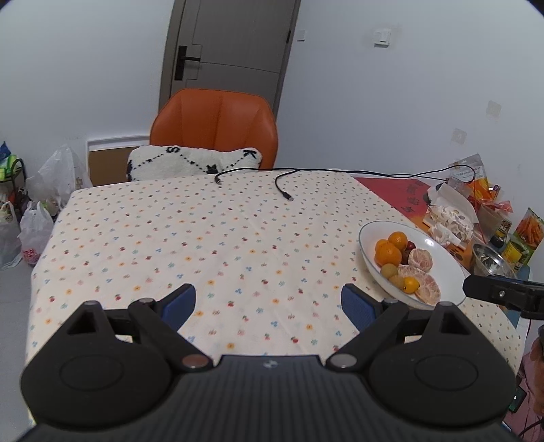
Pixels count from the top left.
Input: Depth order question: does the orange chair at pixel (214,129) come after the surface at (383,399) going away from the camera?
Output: Yes
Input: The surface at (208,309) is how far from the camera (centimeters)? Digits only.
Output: 25.7
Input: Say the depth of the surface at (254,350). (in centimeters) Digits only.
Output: 22.7
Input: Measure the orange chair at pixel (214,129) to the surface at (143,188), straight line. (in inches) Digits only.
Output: 21.6
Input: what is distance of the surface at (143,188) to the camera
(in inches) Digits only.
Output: 17.6
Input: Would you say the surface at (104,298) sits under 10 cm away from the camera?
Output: No
